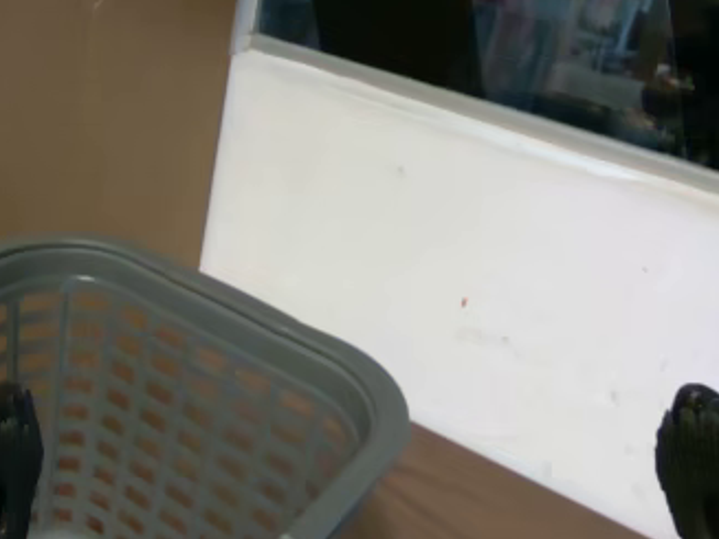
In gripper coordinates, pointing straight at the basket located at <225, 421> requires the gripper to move down.
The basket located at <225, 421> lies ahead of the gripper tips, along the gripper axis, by 28 cm.
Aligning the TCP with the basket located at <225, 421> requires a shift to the left.
